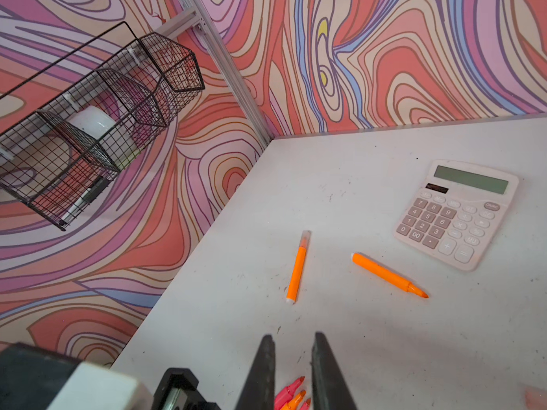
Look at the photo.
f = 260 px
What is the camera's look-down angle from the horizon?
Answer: about 36°
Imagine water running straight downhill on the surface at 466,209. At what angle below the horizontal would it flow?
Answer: about 8°
